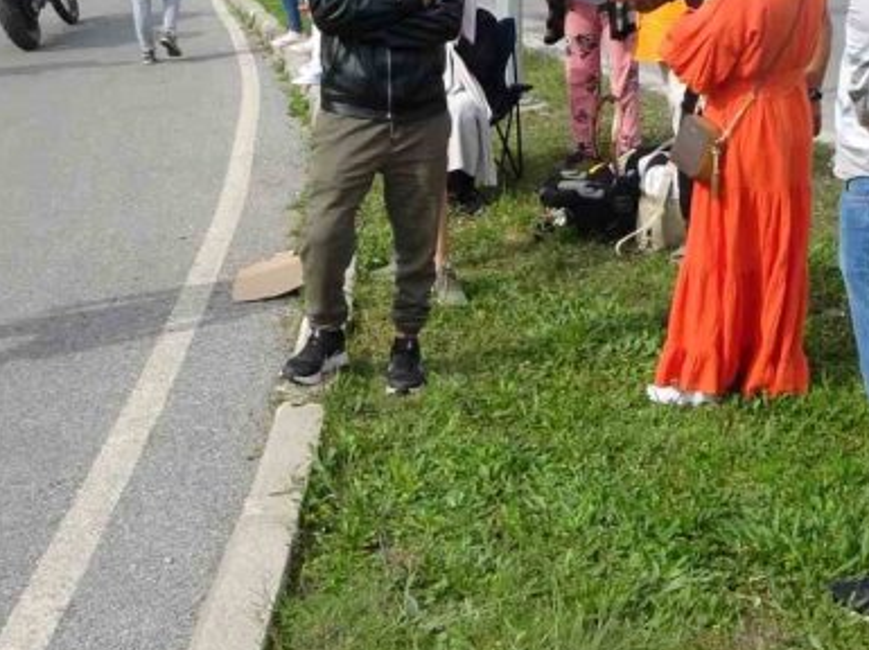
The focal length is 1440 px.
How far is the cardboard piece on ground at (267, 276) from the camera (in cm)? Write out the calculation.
Edge pixels: (232, 287), (302, 269)
Actual size ~ 31.3 cm
Size in the image = sqrt((302 - 232)**2 + (287 - 269)**2) = 72 px
Depth = focal length * actual size / size in the image = 1440 * 31.3 / 72 = 626.0 cm
